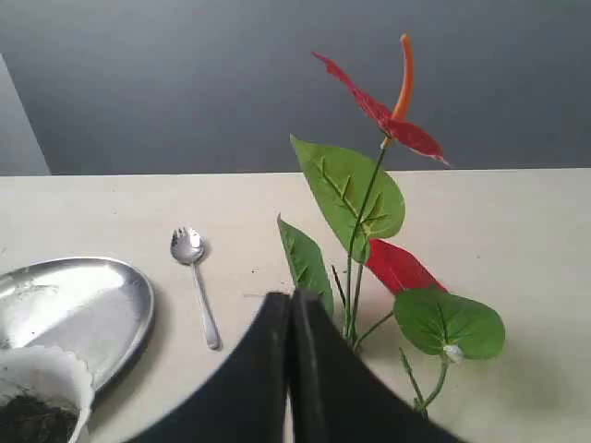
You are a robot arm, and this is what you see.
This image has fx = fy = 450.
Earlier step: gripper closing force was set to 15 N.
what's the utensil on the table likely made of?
It looks like shiny metal, probably stainless steel.
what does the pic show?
A red-flowered plant, a spork-like utensil, a round silver tray and a white cup-like container on a pale table, with a dark gripper in front.
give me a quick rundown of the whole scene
A pale tabletop sits against a plain grey backdrop, with a leafy red-flowered plant right of center. A silver utensil lies to its left, and a round metal tray and a white container with dark contents are partly cut off at the left edge. The dark gripper comes up from the bottom of the frame.
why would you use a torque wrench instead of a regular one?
It lets you tighten a bolt to a specific torque so you don't over- or under-tighten it.
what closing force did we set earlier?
15 N
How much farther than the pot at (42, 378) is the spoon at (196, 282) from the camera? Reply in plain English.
Roughly 7.6 in.
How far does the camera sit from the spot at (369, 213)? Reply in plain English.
I'd estimate 12.9 in.
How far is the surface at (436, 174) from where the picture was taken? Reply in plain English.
25.6 in from the camera.
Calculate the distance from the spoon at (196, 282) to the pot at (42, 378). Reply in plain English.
Approximately 8.0 in.
